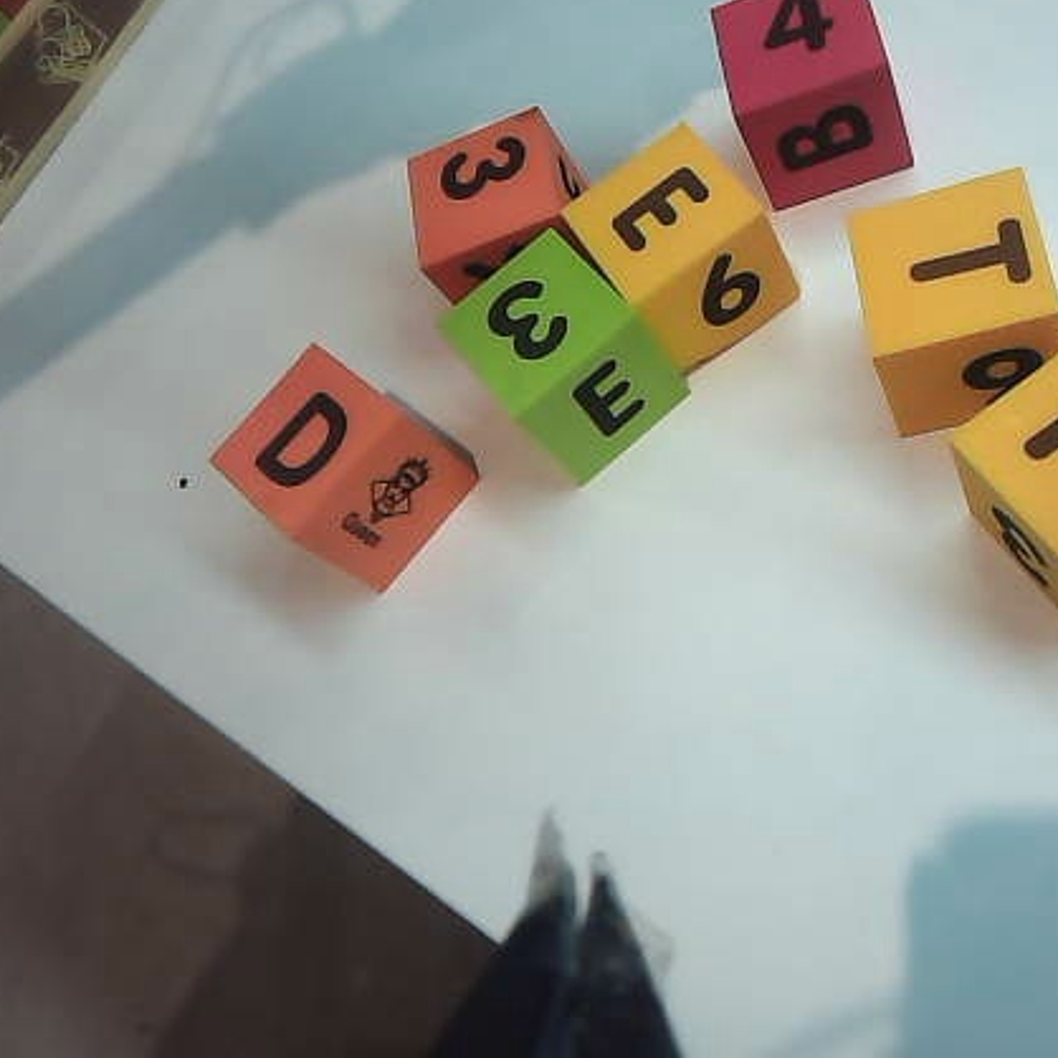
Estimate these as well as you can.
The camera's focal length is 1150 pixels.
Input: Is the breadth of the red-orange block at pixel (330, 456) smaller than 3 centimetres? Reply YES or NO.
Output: NO
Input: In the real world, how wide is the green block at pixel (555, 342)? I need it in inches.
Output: 1.9 inches
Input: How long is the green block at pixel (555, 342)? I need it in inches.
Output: 2.7 inches
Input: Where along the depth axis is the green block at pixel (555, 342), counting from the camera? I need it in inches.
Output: 13.8 inches
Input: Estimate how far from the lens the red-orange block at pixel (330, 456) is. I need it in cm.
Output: 35.8 centimetres
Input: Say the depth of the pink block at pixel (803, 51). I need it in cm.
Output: 36.7 centimetres
